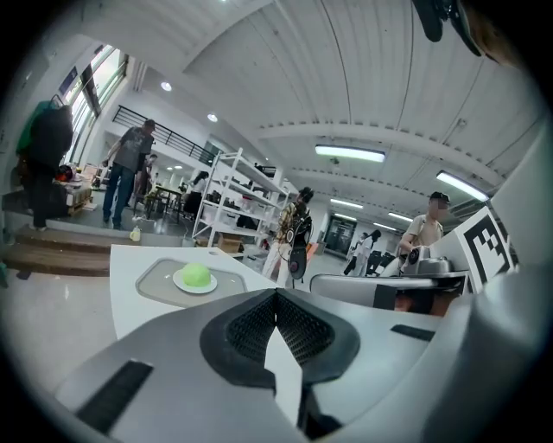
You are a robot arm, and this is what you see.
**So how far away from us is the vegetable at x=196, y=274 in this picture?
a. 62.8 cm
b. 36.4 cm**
b.

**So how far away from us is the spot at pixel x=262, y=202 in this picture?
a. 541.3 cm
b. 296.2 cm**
b.

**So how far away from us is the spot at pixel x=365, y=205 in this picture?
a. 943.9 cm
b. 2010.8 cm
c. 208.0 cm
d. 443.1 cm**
d.

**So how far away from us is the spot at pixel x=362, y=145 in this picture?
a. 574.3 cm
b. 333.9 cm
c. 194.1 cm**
c.

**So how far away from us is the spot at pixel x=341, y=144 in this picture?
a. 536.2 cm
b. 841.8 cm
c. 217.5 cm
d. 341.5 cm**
c.

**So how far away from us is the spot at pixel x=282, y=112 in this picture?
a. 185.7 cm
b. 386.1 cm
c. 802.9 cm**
a.

